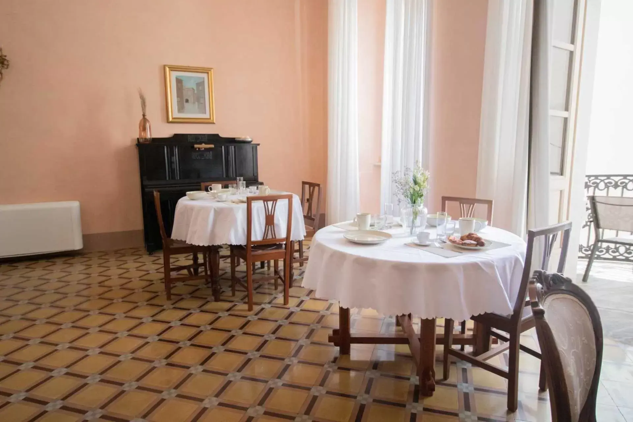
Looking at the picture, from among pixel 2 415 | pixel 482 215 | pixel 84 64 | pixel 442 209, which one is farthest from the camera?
pixel 84 64

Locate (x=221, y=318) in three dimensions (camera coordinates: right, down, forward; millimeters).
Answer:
(-791, 898, 3182)

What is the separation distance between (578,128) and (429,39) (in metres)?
1.69

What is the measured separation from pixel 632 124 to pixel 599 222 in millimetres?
3837

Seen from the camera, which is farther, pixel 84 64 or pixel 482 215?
pixel 84 64

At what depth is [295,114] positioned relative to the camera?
20.7 feet

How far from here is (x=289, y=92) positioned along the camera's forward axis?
624 centimetres

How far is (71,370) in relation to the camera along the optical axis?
245 centimetres

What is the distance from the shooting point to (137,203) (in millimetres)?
5535

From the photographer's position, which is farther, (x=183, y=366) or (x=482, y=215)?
(x=482, y=215)

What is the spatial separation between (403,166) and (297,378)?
283cm

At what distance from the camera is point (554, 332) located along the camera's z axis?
109 centimetres

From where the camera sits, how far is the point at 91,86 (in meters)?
5.14

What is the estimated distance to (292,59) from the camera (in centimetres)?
619

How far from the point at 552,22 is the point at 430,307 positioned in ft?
8.48

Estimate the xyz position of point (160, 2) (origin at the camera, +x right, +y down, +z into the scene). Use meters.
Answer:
(-2.17, -2.91, 5.31)

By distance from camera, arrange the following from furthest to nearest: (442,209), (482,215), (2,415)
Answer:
(482,215) > (442,209) > (2,415)

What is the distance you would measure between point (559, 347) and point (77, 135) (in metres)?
5.82

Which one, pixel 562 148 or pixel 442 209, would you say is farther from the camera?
pixel 562 148

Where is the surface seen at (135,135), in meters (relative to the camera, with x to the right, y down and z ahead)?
(-2.55, -1.06, 5.38)

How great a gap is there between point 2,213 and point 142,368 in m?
3.64

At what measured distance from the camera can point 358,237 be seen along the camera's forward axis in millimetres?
2229

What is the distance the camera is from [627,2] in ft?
19.6
